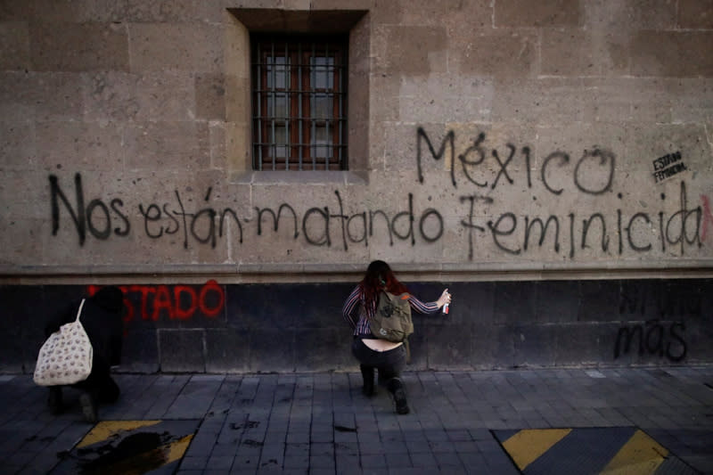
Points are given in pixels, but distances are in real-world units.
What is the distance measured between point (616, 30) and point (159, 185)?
17.3ft

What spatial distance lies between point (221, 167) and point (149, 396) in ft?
8.07

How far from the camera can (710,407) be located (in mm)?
4668

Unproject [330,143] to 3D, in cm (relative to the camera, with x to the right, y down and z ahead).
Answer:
(-31, -113, 584)

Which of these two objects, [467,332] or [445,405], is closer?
[445,405]

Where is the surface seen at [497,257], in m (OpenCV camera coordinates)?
(1.60, 0.23, 5.55)

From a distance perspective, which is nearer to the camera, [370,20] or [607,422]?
[607,422]

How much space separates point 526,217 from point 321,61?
2.98 metres

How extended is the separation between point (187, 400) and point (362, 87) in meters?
3.75

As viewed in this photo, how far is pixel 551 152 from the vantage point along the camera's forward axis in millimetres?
5488

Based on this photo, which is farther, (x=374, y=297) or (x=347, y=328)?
(x=347, y=328)

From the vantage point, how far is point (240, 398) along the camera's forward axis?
4.84m

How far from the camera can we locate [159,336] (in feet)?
17.8

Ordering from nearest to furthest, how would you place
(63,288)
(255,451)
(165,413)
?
(255,451), (165,413), (63,288)

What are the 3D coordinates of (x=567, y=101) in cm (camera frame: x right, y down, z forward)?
(234, -152, 545)

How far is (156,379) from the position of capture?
5.34 m

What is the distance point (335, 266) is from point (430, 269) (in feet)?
3.44

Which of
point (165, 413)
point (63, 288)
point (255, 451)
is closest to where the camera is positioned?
point (255, 451)

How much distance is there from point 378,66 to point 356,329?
2820mm

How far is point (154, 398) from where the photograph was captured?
485cm

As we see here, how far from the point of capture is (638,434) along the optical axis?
4.12 m

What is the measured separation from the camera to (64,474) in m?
3.54

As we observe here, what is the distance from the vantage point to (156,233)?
17.6ft
